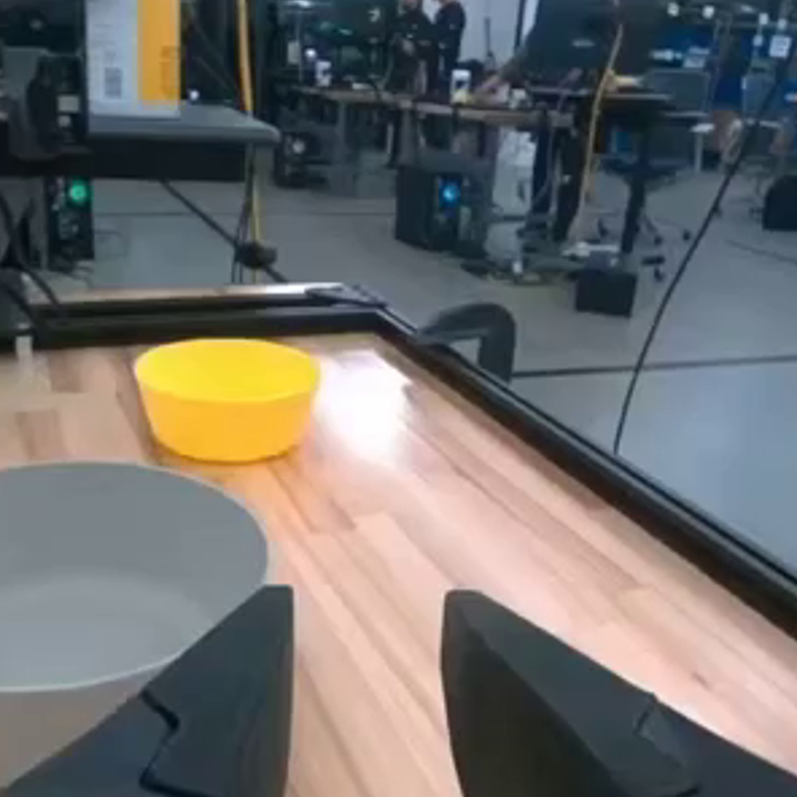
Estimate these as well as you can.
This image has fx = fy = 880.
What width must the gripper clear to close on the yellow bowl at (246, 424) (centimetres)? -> 10.3 centimetres
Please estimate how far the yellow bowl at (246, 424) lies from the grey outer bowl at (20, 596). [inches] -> 7.4 inches
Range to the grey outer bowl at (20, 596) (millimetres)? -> 382 millimetres
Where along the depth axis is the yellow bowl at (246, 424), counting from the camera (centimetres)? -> 52.4 centimetres
